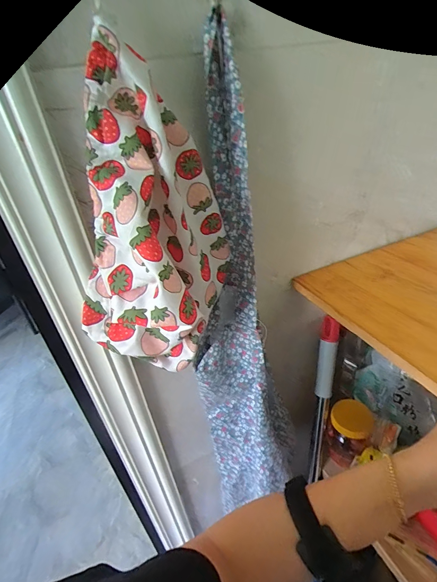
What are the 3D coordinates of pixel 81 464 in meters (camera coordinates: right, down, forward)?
(-0.658, 0.831, 1.515)

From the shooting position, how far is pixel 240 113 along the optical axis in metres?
0.306

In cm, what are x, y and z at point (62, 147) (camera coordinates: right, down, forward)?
(-14.3, -13.1, 28.9)

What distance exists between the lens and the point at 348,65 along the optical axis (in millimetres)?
364

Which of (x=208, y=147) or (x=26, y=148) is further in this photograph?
(x=208, y=147)

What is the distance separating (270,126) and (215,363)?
0.994 ft

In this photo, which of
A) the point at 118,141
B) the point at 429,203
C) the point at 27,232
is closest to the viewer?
the point at 118,141

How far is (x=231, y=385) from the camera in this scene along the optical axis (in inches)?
18.38

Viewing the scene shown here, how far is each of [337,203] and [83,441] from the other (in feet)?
5.582

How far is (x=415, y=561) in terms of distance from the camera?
1.561 feet

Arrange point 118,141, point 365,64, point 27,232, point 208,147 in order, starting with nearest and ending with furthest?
point 118,141, point 27,232, point 208,147, point 365,64

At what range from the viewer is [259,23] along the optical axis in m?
0.304

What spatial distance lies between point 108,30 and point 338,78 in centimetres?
26.8

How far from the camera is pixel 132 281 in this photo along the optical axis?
0.294m

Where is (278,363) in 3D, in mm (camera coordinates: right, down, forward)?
(100, 122, 532)

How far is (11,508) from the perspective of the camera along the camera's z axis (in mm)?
1417

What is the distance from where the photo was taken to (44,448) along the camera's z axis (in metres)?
1.625

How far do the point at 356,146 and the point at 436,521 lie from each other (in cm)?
57.2

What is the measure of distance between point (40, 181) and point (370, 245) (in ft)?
1.539

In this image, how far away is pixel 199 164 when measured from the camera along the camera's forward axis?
319 mm

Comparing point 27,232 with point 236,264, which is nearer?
point 27,232

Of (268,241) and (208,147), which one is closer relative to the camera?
(208,147)

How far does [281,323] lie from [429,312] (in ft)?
0.654
